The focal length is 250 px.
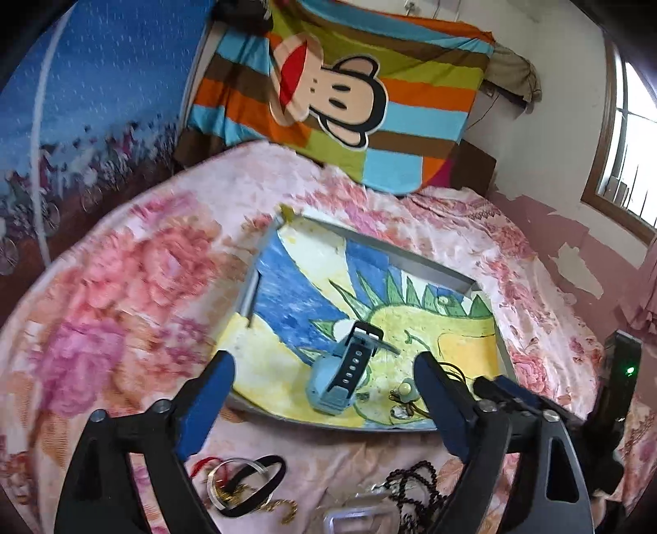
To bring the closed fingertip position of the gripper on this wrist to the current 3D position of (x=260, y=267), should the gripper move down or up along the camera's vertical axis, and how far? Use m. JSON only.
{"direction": "up", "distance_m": 0.055}

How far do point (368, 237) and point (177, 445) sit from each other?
0.33 metres

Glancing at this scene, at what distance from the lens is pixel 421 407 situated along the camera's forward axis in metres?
0.22

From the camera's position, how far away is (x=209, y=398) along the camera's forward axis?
0.08 m

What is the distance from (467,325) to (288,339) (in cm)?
27.2

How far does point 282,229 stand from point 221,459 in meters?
0.27

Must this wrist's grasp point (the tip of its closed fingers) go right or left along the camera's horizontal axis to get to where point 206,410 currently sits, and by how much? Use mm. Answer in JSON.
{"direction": "left", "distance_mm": 43}

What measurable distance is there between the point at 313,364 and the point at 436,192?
1298 millimetres

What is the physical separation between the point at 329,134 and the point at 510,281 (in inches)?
39.13

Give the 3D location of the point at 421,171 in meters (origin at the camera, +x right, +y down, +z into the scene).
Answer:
(0.486, -0.573, 1.108)

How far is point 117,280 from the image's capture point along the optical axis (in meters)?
0.22

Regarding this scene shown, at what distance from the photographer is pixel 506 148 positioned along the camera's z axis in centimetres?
133.3

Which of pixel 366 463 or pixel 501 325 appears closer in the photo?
pixel 366 463

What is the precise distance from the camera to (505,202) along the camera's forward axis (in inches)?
53.70

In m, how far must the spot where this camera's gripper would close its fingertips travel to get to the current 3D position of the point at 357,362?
0.06

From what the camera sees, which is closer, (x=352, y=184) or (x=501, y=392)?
(x=501, y=392)

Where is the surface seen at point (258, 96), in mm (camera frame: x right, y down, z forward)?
(-314, -902, 925)

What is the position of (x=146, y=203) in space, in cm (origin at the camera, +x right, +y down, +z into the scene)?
(-28.5, -13.2, 31.5)

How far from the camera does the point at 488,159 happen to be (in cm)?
140.3

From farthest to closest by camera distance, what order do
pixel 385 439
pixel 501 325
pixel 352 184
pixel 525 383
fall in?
pixel 352 184 > pixel 501 325 > pixel 525 383 > pixel 385 439

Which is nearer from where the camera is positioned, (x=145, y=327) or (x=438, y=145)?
(x=145, y=327)

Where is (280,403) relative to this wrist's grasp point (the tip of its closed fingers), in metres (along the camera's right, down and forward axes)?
(-0.035, 0.058, 0.054)

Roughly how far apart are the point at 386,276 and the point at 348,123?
1122mm

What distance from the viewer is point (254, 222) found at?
33.3 centimetres

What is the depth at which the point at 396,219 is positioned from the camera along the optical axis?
687 millimetres

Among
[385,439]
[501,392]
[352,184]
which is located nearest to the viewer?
[501,392]

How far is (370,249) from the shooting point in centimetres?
35.5
